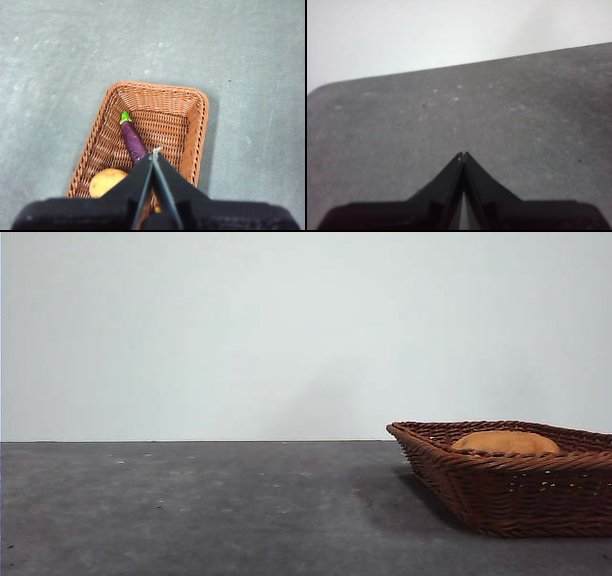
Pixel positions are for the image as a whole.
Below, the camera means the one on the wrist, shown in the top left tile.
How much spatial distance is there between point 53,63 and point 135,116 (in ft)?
0.904

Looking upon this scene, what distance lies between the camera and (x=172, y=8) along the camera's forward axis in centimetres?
58.5

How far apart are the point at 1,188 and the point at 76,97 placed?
22.9 centimetres

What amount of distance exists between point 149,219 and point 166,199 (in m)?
0.012

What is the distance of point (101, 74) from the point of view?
1.700 ft

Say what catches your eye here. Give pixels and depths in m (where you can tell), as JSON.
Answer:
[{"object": "eggplant", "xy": [132, 139], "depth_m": 0.380}, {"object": "potato", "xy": [106, 181], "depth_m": 0.333}, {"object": "basket", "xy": [144, 138]}]

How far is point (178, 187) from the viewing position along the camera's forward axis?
0.286 ft

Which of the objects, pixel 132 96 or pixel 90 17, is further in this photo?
pixel 90 17

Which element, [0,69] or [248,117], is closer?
[248,117]

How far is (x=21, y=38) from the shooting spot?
24.21 inches

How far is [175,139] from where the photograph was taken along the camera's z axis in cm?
41.2

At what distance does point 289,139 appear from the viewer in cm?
38.8

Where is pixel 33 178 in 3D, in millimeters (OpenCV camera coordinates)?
(-230, 124, 428)

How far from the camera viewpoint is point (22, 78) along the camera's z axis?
0.547 metres

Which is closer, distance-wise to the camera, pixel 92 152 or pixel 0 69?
pixel 92 152

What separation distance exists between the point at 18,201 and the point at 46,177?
62mm

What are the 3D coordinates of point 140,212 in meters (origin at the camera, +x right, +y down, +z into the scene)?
(-0.004, 0.036, 0.080)

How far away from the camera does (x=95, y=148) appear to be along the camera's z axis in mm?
378
